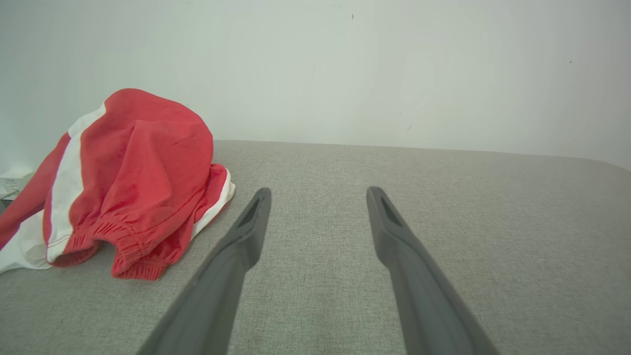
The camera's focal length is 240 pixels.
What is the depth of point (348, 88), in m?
0.601
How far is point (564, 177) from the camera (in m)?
0.396
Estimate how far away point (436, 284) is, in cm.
6.5
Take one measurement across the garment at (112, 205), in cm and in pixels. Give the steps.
True size ≈ 21.4 cm
Opposite edges: (59, 266), (194, 113)
Size in the image = √((194 − 59)² + (266 − 113)²) = 204 px
